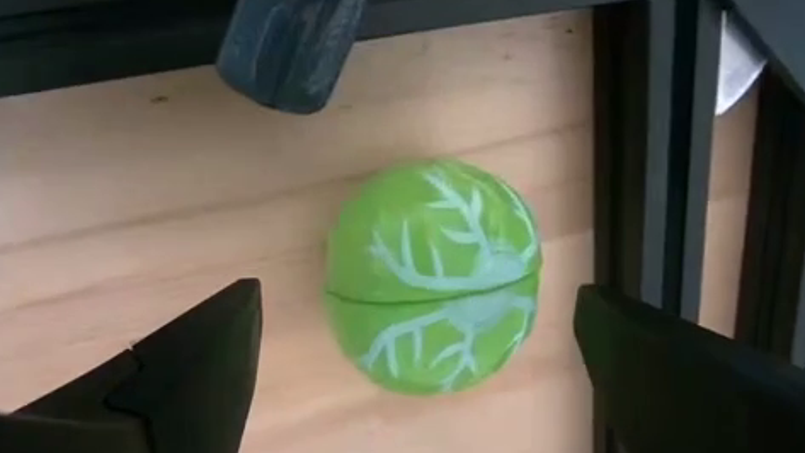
The left/right displacement of the black frame rail relative to the tool tip is 0.07 metres right.
In camera coordinates, the small green cabbage-like toy has a depth of 0.11 metres.
The remaining forward travel before the fingers are even with the black frame rail is 0.05 metres.
